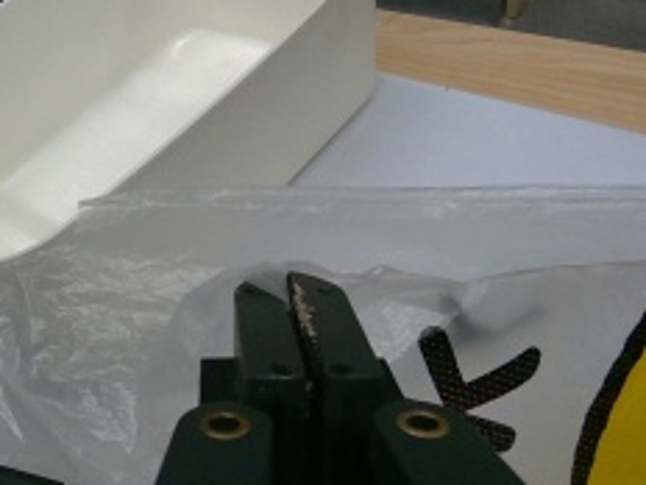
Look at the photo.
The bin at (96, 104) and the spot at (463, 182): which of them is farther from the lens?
The bin at (96, 104) is further.

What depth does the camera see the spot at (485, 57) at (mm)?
Around 428 mm.

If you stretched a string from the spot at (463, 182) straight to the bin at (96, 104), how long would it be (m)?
I get 0.264 m.

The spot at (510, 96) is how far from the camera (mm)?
I'd say 399 mm.

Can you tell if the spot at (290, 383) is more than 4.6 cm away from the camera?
yes

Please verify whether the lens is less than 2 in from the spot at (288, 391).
no

